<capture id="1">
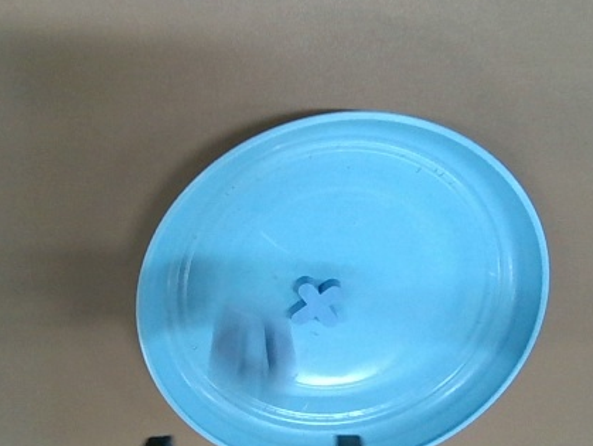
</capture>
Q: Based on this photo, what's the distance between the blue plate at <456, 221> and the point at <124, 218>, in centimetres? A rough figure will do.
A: 16 cm
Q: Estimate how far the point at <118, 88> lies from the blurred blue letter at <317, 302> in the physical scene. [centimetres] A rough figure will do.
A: 13 cm
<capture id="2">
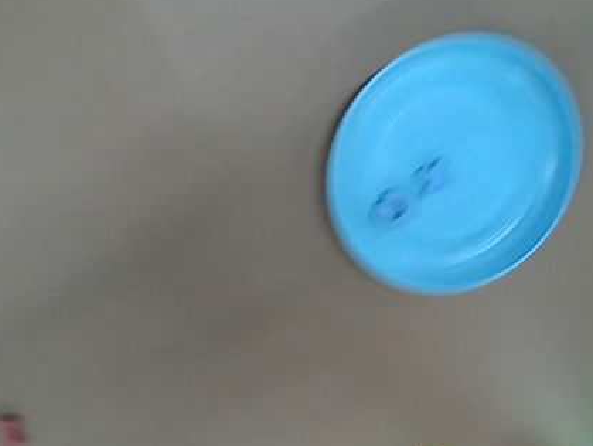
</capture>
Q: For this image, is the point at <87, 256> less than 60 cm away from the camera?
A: yep
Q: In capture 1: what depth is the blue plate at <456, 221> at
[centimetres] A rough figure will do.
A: 26 cm
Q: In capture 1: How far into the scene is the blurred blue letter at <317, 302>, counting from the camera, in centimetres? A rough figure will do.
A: 27 cm
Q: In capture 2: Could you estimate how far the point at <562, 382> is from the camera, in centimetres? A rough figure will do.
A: 52 cm
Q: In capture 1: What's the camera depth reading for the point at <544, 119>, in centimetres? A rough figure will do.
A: 26 cm
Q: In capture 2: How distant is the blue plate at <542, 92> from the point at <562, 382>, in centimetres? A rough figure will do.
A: 28 cm
